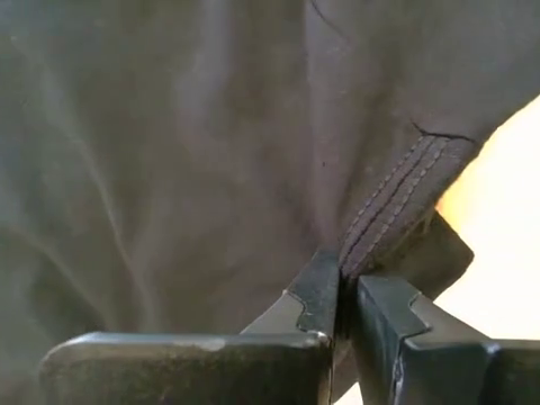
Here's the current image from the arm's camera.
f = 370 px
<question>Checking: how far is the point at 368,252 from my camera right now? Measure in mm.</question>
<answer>~98 mm</answer>
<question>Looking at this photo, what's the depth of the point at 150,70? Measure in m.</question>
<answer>~0.148 m</answer>
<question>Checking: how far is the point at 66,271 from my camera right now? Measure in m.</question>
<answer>~0.163 m</answer>
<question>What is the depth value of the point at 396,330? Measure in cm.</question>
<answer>~6.1 cm</answer>
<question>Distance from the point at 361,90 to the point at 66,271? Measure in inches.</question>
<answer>~5.6 in</answer>
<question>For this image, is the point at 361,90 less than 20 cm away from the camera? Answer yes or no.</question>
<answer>yes</answer>
